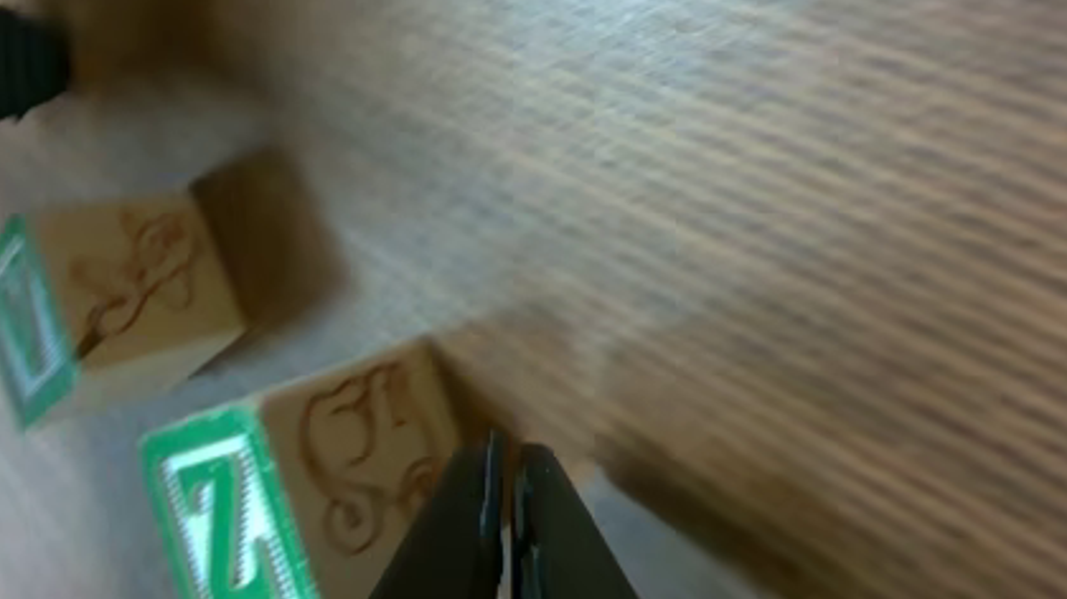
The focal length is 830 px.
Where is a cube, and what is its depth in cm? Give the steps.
Location: (110, 313)
Endpoints: (82, 207), (131, 396)
Size in the image = √((131 - 82)² + (396 - 207)²) = 195 px
Actual size ≈ 3.3 cm
Depth = focal length × actual size / size in the image = 830 × 3.3 / 195 = 14.0 cm
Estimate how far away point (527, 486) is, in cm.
7.9
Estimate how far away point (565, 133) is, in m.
0.10
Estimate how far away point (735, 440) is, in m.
0.09
